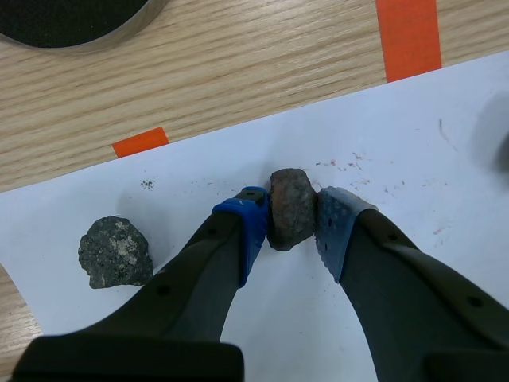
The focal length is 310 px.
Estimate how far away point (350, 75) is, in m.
0.112
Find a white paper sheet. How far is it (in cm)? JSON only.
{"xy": [445, 111], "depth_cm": 11.7}
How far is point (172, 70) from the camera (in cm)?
10.8
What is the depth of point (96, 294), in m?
0.133
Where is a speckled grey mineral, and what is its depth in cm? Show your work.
Position in the image: (115, 251)
Edges: (111, 215), (117, 285)
Apparent size = √((117 − 111)² + (285 − 215)²) = 70 px
Physical size ≈ 2.5 cm
Depth = focal length × physical size ÷ apparent size = 310 × 2.5 ÷ 70 = 11.1 cm
